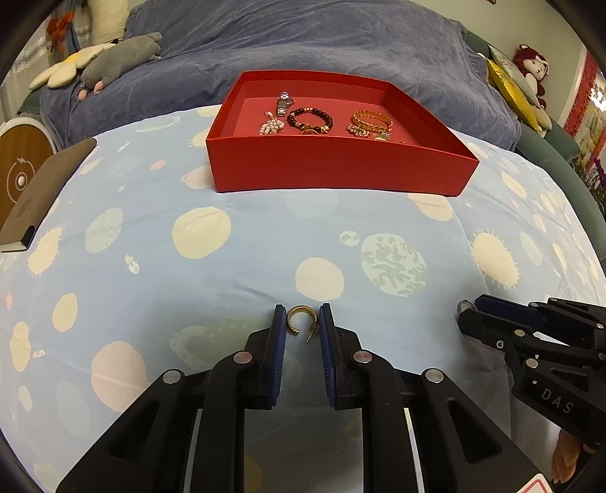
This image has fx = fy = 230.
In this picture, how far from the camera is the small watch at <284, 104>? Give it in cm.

I'd say 26.7 centimeters.

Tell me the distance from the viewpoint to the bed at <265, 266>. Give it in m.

Approximately 0.144 meters.

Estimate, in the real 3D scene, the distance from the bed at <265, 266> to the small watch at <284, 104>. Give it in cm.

It comes to 24.0 centimeters.

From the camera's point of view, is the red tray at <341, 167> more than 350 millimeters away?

No

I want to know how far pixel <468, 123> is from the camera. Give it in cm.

Depth: 67.8 centimeters.

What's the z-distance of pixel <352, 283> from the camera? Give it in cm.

That's 14.2 centimeters.

